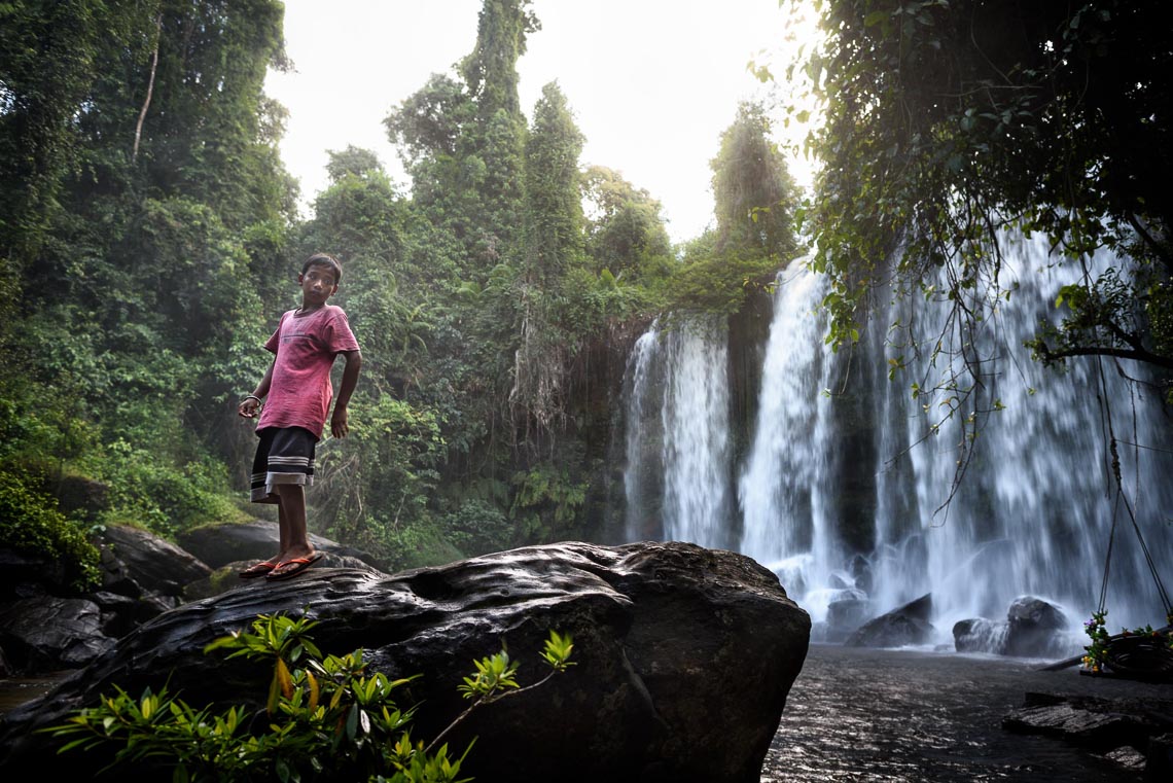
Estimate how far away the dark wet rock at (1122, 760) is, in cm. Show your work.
Edge pixels: (1104, 753), (1143, 771)
True size ≈ 22.8 cm
Apparent size = sqrt((1143 - 1104)^2 + (771 - 753)^2) = 43 px
Focal length ≈ 640 px
Depth = focal length * true size / apparent size = 640 * 22.8 / 43 = 339.3 cm
